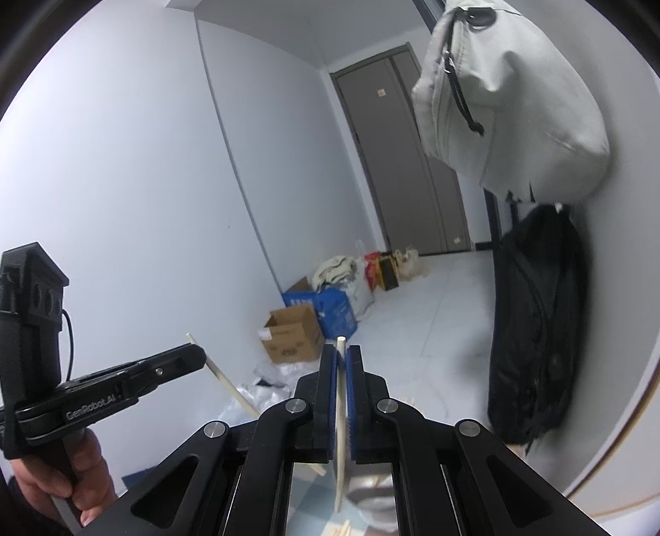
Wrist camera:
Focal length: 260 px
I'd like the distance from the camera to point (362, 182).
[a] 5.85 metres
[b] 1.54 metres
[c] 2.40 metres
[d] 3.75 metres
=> [c] 2.40 metres
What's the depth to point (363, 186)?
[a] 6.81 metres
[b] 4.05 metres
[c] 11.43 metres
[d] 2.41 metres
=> [d] 2.41 metres
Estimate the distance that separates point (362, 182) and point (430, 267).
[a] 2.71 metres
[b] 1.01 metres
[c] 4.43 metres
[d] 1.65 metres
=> [b] 1.01 metres
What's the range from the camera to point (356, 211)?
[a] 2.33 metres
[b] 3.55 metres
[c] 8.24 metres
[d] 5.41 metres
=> [a] 2.33 metres
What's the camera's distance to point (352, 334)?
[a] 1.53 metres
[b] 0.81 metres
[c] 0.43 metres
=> [a] 1.53 metres
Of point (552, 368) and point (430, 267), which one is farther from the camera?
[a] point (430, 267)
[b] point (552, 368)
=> [a] point (430, 267)
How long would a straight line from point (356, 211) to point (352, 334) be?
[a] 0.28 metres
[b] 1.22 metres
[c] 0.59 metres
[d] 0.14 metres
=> [b] 1.22 metres
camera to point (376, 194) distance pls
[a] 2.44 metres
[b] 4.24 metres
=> [a] 2.44 metres
